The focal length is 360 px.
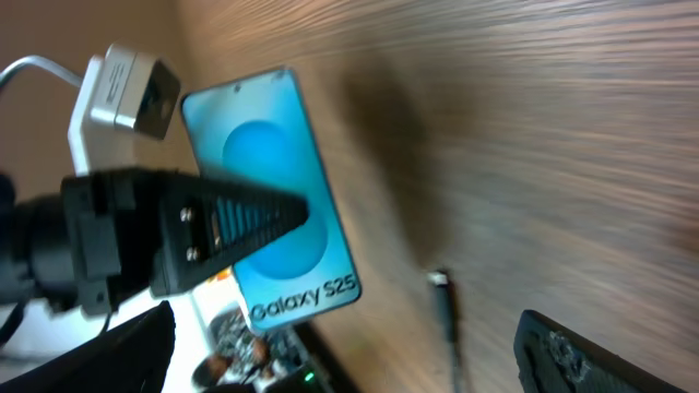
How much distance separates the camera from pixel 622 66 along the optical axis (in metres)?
0.089

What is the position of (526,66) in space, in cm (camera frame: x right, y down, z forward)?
(5.7, -4.1, 11.0)

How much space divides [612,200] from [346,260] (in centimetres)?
10.9

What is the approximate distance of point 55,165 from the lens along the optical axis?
2.095 feet

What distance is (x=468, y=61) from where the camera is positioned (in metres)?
0.129

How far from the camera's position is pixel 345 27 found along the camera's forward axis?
193 millimetres

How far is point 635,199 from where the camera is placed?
0.095 meters

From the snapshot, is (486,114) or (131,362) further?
(486,114)

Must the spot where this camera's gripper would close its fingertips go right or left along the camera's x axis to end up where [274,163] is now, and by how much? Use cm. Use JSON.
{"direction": "left", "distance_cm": 3.4}

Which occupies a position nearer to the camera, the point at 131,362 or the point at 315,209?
the point at 131,362

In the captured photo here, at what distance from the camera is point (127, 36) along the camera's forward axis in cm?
64.7

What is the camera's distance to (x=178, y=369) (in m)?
2.599

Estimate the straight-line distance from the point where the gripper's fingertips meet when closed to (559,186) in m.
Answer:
0.080

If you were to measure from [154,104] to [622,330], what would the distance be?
9.29 inches

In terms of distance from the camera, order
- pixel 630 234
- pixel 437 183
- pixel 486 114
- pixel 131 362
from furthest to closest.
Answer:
1. pixel 437 183
2. pixel 486 114
3. pixel 630 234
4. pixel 131 362

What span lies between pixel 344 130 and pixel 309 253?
3.60 inches

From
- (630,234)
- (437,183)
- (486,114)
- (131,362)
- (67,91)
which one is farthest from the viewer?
(67,91)

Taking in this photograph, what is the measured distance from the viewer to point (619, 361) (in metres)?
0.066

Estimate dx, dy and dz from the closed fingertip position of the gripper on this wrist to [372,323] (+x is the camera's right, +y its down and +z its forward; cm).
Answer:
(2.2, 6.8, 19.0)

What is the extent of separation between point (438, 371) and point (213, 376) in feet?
8.807

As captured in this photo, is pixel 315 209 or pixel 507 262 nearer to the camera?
pixel 507 262

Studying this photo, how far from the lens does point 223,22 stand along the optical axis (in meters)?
0.409

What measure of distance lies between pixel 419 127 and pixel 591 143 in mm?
74

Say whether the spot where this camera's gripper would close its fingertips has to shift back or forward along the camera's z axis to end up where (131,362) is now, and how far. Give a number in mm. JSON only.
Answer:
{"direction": "back", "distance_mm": 18}

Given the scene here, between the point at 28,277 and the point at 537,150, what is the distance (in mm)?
228

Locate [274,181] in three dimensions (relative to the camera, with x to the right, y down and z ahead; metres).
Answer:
(-0.034, -0.007, 0.171)

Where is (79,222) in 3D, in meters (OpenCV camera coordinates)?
(-0.117, 0.012, 0.154)
